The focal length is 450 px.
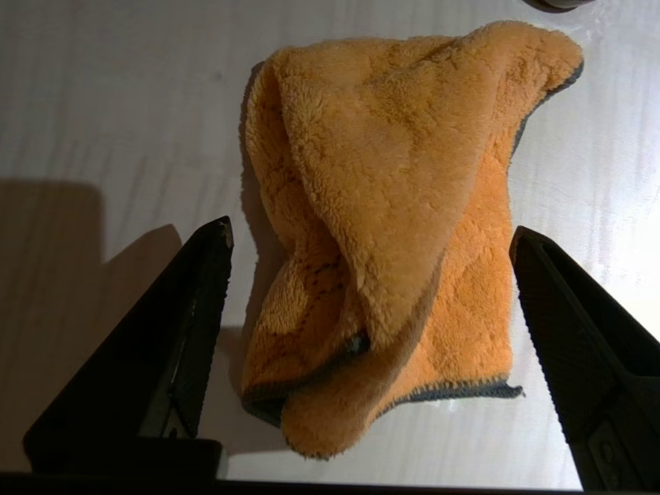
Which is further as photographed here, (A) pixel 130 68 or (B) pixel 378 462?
(B) pixel 378 462

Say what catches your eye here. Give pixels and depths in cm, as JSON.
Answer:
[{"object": "crumpled orange fuzzy cloth", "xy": [385, 227], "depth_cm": 13.1}]

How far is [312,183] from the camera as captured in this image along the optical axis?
0.138 meters

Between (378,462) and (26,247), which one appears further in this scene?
(378,462)

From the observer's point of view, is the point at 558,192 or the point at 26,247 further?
the point at 558,192

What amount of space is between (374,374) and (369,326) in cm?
1.7

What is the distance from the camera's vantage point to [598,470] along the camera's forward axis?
0.251ft

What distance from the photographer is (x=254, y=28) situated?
0.183 meters

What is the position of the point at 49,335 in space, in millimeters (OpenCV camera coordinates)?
(-101, 32, 159)

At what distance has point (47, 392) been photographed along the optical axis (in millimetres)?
159

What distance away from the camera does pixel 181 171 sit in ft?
0.568

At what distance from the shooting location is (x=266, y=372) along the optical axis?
0.158 meters

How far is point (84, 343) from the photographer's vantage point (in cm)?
16.3

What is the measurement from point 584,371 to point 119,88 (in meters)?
0.173

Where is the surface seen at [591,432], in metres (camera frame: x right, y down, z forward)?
(0.047, 0.033, 0.079)

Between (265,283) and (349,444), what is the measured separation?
0.224 feet

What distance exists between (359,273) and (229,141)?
8.5cm

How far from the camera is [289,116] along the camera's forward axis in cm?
14.9
